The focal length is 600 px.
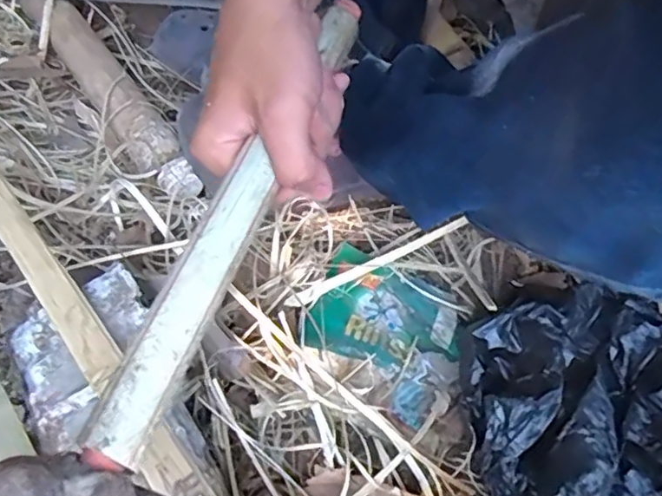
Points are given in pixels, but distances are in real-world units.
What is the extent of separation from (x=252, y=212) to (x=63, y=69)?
1.316 feet

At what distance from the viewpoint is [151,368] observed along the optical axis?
226 millimetres

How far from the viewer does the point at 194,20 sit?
0.556 m

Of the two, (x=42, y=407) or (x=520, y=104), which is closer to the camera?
(x=520, y=104)

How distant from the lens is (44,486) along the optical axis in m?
0.183

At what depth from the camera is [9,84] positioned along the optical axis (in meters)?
0.540

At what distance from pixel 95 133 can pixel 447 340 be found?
14.45 inches

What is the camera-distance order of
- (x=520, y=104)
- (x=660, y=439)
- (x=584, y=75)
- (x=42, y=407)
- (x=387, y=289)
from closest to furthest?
(x=584, y=75)
(x=520, y=104)
(x=42, y=407)
(x=660, y=439)
(x=387, y=289)

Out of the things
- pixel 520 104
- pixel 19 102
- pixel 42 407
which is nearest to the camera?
pixel 520 104

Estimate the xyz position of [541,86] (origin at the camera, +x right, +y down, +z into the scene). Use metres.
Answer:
(0.082, -0.064, 0.239)

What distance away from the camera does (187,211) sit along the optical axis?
18.85 inches

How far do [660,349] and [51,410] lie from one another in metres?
0.383

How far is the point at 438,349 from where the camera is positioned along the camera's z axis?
1.474 ft

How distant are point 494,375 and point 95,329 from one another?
0.247 metres

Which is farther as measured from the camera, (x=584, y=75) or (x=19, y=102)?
(x=19, y=102)

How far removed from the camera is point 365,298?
1.543ft

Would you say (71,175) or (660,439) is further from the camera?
(71,175)

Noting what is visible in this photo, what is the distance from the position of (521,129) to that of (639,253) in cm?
6.2

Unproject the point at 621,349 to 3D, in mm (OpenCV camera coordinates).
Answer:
(192, 66, 427)

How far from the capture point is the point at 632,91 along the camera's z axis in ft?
0.638

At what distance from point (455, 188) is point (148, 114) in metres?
0.341

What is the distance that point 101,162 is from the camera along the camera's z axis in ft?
1.730

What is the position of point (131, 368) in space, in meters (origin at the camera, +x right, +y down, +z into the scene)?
(-0.076, 0.045, 0.225)
